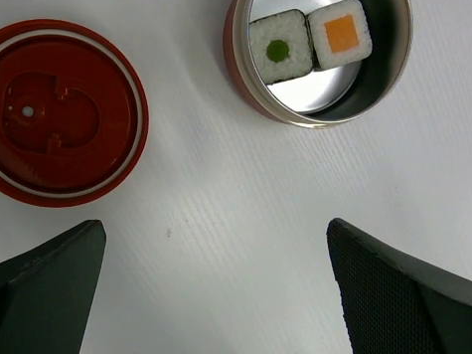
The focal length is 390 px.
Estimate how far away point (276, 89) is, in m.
0.278
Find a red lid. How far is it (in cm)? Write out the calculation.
Position in the image: (51, 119)
Edges: (50, 20), (50, 206)
Size in the image = 206 - 20 = 186 px
Real size ~ 11.7 cm
Distance = focal length * real size / size in the image = 390 * 11.7 / 186 = 24.5 cm
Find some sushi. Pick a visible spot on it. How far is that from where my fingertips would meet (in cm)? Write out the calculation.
Where the fingertips would meet: at (212, 229), depth ~ 14.9 cm
Sushi: at (278, 37), depth ~ 24.2 cm
Forward = object depth - fingertip depth = 24.2 - 14.9 = 9.3 cm
Right of the fingertips ~ 4.2 cm
Down from the fingertips ~ -10.8 cm
Total distance = sqrt(forward**2 + right**2 + down**2) = sqrt(9.3**2 + 4.2**2 + (-10.8)**2) = 14.9 cm
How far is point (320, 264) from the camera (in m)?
0.320
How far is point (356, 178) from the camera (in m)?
0.312
